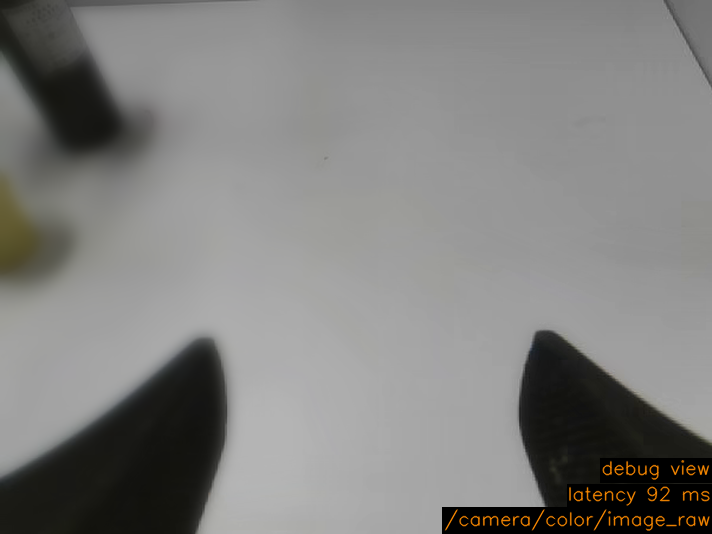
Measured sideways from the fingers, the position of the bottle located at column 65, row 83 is 0.217 m to the left.
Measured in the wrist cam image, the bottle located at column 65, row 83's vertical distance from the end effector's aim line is 0.016 m up.
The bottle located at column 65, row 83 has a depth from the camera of 0.423 m.
